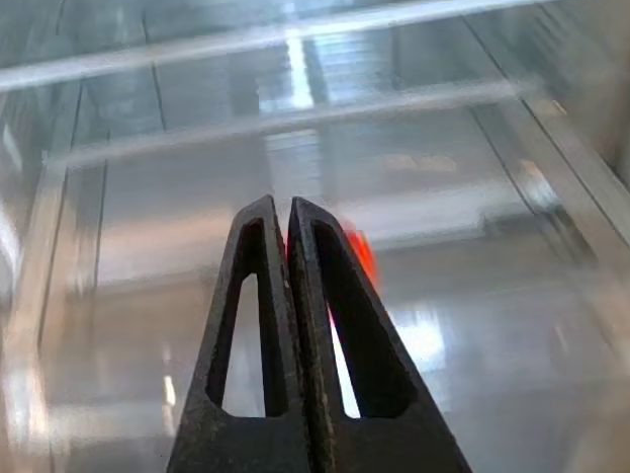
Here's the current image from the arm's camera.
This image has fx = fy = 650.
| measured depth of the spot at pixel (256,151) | 632 millimeters |
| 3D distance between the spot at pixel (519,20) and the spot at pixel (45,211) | 453 millimeters |
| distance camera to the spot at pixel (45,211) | 571 millimeters |
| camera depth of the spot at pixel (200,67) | 568 millimeters |
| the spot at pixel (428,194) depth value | 628 millimeters |
